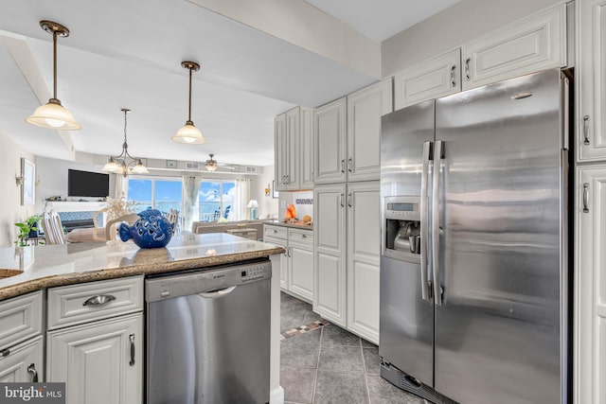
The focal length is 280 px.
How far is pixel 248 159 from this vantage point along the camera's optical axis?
841 cm

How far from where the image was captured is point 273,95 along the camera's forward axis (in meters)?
2.49

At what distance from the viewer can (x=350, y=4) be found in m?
1.76

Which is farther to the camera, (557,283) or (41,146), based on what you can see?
(41,146)

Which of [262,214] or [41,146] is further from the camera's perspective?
[262,214]

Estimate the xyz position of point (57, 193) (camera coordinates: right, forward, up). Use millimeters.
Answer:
(-5987, 6742, 208)

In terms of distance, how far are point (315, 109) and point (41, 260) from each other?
2379 millimetres

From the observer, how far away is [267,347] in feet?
5.26

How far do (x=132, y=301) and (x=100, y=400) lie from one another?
0.41m

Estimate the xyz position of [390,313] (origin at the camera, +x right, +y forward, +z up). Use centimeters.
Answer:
(59, 187, -75)

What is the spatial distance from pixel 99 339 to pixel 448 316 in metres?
1.70

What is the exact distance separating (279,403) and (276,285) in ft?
2.33

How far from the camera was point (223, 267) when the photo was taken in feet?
4.77

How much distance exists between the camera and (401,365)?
1.79m

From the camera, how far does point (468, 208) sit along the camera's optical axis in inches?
57.5

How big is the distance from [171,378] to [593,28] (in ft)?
8.20

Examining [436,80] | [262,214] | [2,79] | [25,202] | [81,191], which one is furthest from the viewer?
[262,214]

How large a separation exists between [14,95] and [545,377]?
4462 millimetres

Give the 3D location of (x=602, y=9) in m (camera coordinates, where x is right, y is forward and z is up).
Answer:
(1.32, 1.22, 0.85)

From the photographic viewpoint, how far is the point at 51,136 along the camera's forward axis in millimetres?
4223

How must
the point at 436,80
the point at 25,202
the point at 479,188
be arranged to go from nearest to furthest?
1. the point at 479,188
2. the point at 436,80
3. the point at 25,202

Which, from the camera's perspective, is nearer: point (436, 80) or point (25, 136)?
point (436, 80)

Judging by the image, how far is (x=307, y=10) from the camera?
1.76 metres
